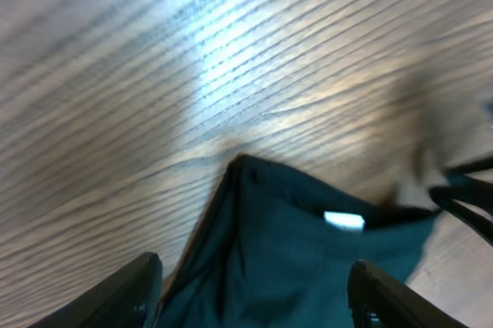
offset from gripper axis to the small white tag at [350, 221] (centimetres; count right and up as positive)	[7.5, -7.6]
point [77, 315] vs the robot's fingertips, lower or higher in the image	lower
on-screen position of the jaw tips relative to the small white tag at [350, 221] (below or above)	below
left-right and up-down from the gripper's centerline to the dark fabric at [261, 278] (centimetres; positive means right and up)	[0.4, -11.0]
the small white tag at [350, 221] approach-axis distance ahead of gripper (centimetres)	12.3
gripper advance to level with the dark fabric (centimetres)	9.8
